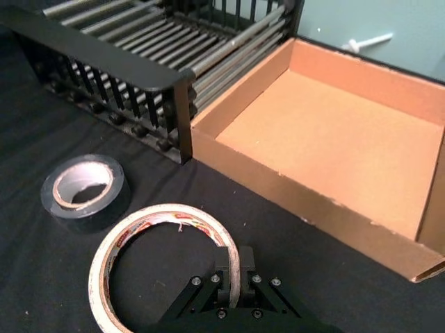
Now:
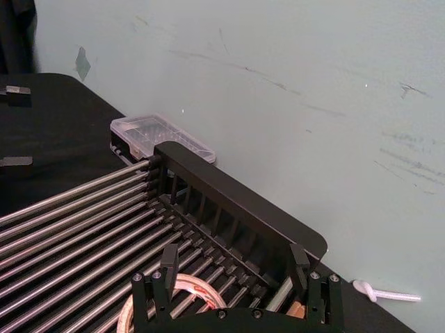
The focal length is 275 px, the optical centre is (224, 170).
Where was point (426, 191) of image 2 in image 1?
out of view
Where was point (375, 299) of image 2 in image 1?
[358, 50]
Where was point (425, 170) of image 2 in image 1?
out of view
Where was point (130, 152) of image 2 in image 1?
out of view
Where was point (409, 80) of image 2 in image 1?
out of view
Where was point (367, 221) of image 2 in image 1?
out of view
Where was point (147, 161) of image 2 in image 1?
out of view
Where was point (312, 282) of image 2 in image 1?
on the gripper
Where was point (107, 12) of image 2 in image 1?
out of view
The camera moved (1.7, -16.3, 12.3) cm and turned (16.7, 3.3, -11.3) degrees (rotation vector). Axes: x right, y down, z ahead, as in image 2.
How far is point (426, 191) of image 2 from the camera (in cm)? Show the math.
Same point in image 1: out of view, so can't triangulate
Depth ≈ 25.3 cm
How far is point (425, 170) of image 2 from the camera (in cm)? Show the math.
Same point in image 1: out of view, so can't triangulate
Depth ≈ 24.8 cm
